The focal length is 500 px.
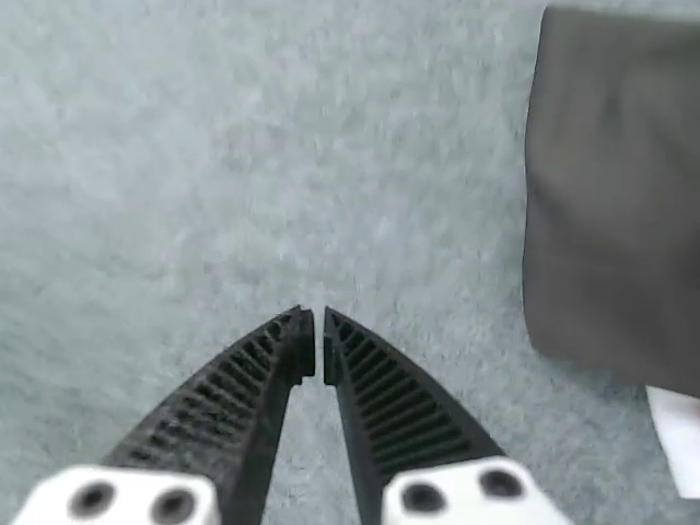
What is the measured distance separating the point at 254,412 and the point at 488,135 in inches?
7.44

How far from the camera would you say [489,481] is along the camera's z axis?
3.10 inches

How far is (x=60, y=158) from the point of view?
0.885 ft

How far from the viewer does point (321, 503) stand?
0.229 m

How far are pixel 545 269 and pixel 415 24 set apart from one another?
13.8cm

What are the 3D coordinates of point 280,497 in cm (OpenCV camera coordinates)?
(-3.0, 11.2, 23.2)

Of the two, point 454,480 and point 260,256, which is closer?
point 454,480

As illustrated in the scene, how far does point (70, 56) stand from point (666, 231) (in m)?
0.305

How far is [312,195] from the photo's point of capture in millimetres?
247

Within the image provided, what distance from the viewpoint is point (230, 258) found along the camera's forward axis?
24.9 cm

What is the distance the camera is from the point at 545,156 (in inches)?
9.04

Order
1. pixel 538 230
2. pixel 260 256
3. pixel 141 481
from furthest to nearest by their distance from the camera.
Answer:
pixel 260 256 > pixel 538 230 > pixel 141 481

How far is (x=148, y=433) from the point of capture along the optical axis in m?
0.087

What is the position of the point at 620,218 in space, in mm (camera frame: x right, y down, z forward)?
(109, -15, 196)

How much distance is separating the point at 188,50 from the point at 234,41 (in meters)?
0.026

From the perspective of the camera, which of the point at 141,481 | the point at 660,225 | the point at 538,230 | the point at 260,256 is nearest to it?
the point at 141,481

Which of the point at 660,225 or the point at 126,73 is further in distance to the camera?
the point at 126,73

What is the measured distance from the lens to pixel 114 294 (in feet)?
0.836

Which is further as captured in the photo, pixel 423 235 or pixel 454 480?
pixel 423 235

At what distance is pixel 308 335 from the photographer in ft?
0.421

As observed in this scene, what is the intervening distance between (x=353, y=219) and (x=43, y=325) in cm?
17.0

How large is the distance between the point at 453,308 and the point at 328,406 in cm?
7.4

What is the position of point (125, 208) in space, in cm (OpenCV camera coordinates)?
(-11.4, -2.5, 26.1)
